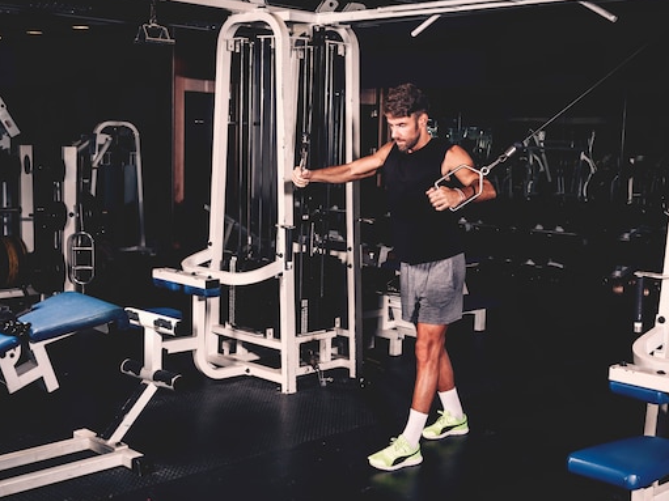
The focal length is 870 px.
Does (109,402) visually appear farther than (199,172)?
No

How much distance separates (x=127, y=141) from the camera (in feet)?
30.6

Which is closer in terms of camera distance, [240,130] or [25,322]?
[25,322]

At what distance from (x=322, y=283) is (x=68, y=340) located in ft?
6.05

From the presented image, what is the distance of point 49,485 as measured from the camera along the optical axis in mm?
3102

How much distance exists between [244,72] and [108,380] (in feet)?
5.83

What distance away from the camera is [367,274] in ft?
18.3

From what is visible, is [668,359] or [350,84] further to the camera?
[350,84]

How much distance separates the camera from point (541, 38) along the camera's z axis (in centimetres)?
805

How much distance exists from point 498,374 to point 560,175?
351cm

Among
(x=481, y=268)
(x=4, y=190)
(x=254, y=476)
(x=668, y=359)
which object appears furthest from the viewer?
(x=481, y=268)

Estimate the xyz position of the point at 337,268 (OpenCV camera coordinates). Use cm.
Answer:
(1, 10, 474)

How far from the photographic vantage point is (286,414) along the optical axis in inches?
157

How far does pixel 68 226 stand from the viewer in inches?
223

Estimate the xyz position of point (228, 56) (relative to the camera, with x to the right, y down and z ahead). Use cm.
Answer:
(-54, -99, 444)

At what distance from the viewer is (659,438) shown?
2596 millimetres

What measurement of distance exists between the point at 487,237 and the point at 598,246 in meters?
1.21

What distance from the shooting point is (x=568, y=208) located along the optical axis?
7703 mm

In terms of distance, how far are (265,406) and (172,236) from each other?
4962mm

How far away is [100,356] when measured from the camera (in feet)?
16.6

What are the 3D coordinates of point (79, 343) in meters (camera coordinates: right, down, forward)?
(-1.58, 0.57, 5.39)

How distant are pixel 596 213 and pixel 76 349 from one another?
4494 mm

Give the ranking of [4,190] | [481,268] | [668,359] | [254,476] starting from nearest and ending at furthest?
[668,359] < [254,476] < [4,190] < [481,268]
